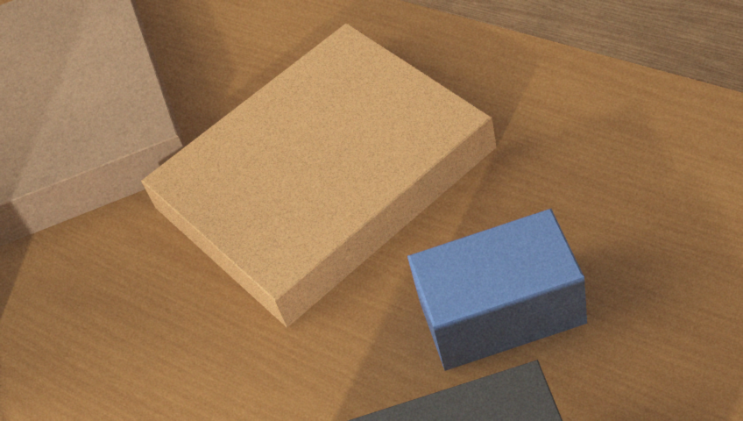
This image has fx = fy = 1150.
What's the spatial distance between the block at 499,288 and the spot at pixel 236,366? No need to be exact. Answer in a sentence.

It comes to 16 centimeters.

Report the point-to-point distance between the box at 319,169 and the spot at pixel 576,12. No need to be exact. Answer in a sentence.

They're about 133 centimeters apart.

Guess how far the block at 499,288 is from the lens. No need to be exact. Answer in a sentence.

The depth is 59 centimeters.

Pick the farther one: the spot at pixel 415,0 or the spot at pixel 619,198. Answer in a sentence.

The more distant is the spot at pixel 415,0.

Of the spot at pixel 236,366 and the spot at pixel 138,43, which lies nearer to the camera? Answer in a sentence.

The spot at pixel 236,366 sits closer.

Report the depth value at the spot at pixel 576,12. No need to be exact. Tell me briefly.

Roughly 193 centimeters from the viewpoint.

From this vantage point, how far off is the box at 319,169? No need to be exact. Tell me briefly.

69 centimeters, roughly.

